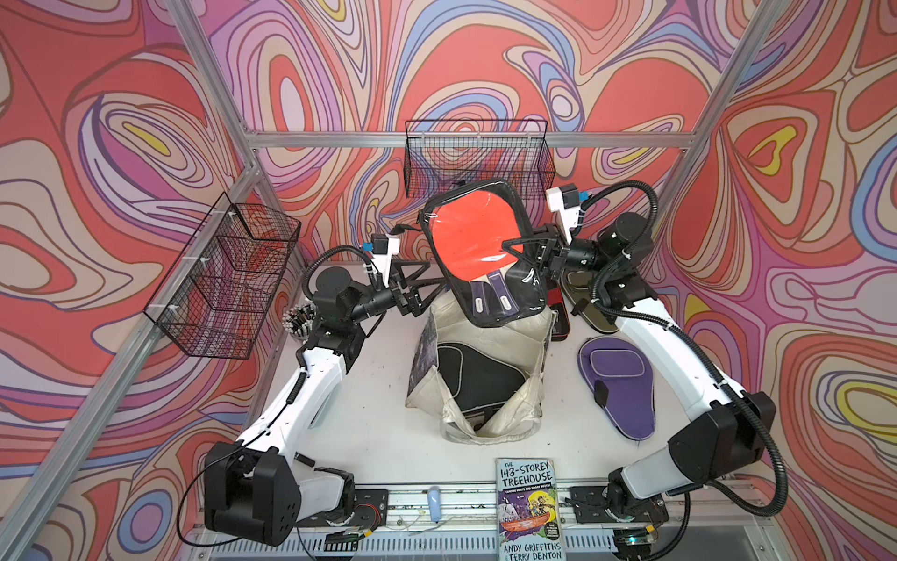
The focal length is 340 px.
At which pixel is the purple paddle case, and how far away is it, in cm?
(619, 377), 91.8 cm
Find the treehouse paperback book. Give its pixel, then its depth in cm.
(528, 528), 70.4 cm
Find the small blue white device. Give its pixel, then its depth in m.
(434, 492), 0.733 m
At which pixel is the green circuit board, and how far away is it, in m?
(338, 542), 0.721 m
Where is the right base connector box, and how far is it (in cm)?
(631, 544), 71.5 cm
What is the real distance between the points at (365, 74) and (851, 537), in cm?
130.9
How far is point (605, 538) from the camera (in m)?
0.715
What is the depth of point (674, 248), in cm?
103.0
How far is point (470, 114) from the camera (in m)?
0.893
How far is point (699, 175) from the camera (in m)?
0.929
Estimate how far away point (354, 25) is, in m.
0.744
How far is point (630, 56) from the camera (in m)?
0.788
